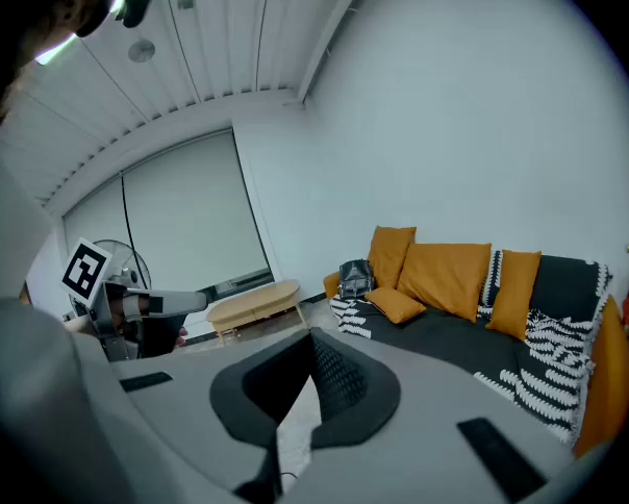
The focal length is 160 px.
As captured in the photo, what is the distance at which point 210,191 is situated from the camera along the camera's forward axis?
1629mm

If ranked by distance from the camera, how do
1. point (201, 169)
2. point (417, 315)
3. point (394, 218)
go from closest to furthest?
point (417, 315) < point (394, 218) < point (201, 169)

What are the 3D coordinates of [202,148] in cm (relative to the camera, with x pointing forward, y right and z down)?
(153.5, -142.8, -133.1)

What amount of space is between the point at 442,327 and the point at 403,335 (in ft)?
0.631

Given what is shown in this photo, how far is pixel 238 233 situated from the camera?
176.8 centimetres

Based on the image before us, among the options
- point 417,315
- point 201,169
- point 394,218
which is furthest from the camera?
point 201,169

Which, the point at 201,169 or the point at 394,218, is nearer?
the point at 394,218

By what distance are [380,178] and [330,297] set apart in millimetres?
1078

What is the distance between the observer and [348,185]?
5.201 ft

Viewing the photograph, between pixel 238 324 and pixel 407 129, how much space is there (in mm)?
2011

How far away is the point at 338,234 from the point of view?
1933mm

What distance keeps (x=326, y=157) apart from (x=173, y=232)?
6.950 ft

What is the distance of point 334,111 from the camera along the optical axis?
51.53 inches

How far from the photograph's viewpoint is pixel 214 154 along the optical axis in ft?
5.201

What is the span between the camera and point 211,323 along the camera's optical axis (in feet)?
3.886

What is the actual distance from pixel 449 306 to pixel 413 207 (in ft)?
2.305

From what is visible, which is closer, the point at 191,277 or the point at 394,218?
the point at 394,218

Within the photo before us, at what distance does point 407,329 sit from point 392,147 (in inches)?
46.94

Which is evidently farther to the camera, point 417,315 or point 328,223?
point 328,223

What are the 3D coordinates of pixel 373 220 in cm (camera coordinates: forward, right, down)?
(142.7, 55.9, -30.1)

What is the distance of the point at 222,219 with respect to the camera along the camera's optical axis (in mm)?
1700

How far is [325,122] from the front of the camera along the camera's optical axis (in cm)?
150.1

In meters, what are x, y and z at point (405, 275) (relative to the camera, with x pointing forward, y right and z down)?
(0.911, 0.576, 0.148)
